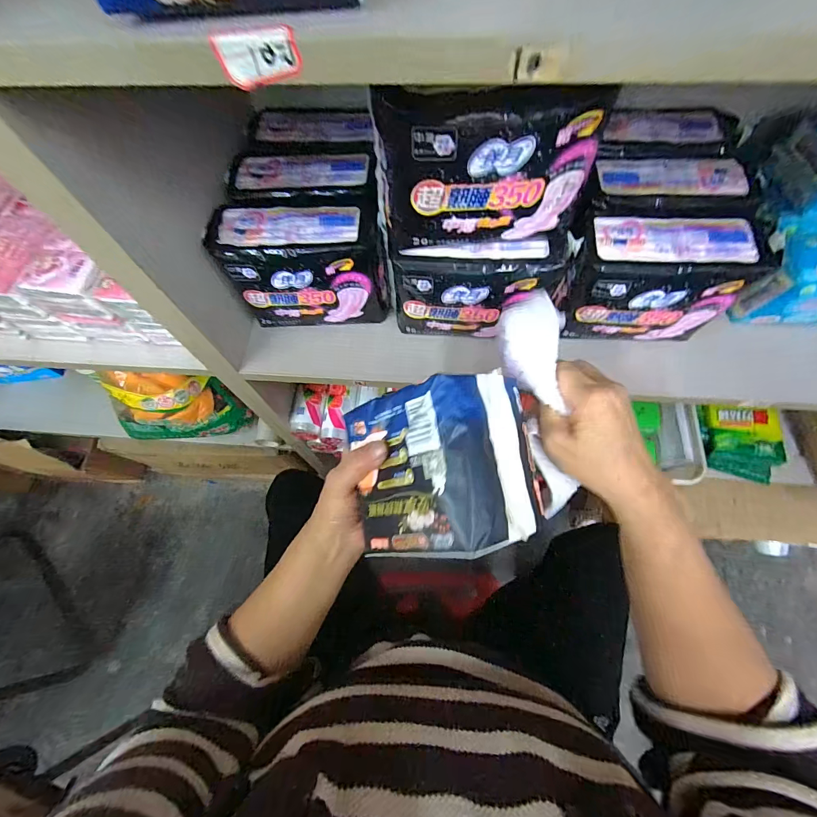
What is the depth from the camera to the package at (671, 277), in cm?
40.3
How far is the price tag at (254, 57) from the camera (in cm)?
17.0
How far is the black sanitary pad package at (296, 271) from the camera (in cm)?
42.8
